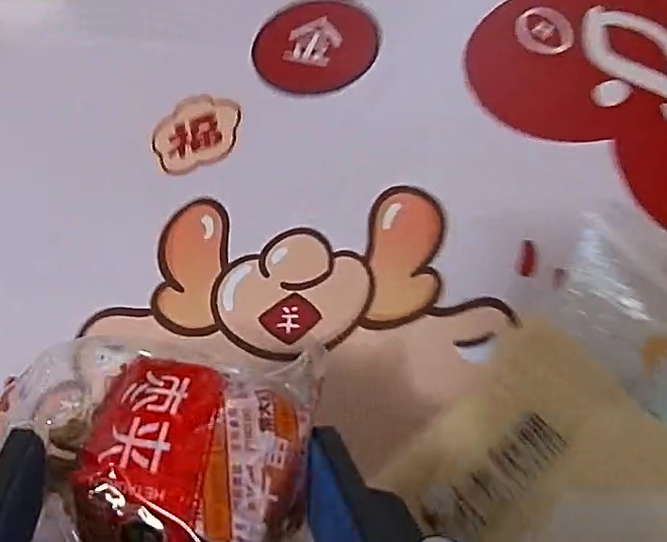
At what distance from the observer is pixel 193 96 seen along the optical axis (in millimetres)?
228

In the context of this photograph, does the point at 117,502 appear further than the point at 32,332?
No

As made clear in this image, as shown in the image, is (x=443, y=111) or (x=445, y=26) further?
(x=445, y=26)

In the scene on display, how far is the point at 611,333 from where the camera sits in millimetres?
137

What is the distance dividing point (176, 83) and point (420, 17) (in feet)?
0.37

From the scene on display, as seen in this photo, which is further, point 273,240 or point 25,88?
point 25,88

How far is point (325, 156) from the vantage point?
211mm

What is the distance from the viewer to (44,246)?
20.2 centimetres

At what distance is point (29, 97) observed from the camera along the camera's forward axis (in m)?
0.24

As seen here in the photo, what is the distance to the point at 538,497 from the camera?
0.12 metres

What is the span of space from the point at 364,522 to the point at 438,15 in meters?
0.22

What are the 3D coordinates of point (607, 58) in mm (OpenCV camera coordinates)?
(128, -92, 226)

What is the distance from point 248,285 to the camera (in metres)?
0.19

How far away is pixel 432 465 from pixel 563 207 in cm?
11.0

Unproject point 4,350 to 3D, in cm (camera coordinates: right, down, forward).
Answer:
(-11.9, 3.0, 18.5)

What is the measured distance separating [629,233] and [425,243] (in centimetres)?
7.8

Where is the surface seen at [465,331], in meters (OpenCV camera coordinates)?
(0.043, 0.019, 0.180)

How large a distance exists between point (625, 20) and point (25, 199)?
0.29m

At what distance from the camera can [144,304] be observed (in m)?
0.19

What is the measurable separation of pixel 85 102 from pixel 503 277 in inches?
7.42

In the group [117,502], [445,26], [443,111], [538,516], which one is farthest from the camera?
[445,26]

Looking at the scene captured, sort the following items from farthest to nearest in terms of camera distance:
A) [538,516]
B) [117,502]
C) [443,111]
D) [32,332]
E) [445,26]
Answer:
1. [445,26]
2. [443,111]
3. [32,332]
4. [538,516]
5. [117,502]

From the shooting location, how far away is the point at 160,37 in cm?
24.7
